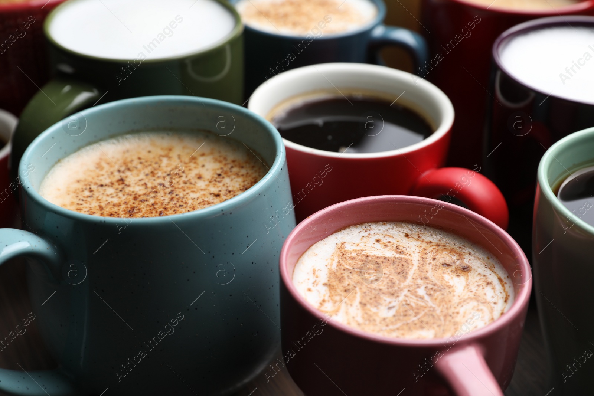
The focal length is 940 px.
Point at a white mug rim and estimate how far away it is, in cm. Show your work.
Pixel: (369, 72)
Edges: (255, 91), (453, 113)
Apparent size = √((453 - 255)² + (113 - 91)²) = 199 px
Real size ≈ 8.8 cm
Distance from the camera = focal length · real size / apparent size = 940 · 8.8 / 199 = 41.6 cm
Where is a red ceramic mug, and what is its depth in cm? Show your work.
Pixel: (381, 166)
Edges: (251, 97), (504, 200)
Apparent size = √((504 - 251)² + (200 - 97)²) = 273 px
Real size ≈ 11.0 cm
Distance from the camera = focal length · real size / apparent size = 940 · 11.0 / 273 = 37.9 cm
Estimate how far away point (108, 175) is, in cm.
36.3
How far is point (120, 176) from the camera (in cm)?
36.4
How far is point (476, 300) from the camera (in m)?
0.31
